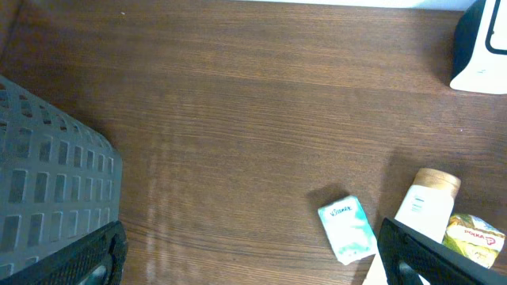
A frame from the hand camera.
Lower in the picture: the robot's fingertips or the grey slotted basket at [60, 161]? The robot's fingertips.
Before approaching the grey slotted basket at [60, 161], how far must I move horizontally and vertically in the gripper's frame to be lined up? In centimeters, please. Left 19.7 cm, then down 5.8 cm.
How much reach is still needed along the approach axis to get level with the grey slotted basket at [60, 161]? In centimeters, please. 15.3 cm.
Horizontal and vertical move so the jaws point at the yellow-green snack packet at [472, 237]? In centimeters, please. Right 26.7 cm, then down 16.8 cm.
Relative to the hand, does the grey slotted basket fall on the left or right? Left.
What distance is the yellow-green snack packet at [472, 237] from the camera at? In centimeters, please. 31.1 cm.
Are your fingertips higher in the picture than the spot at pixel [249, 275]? Yes.
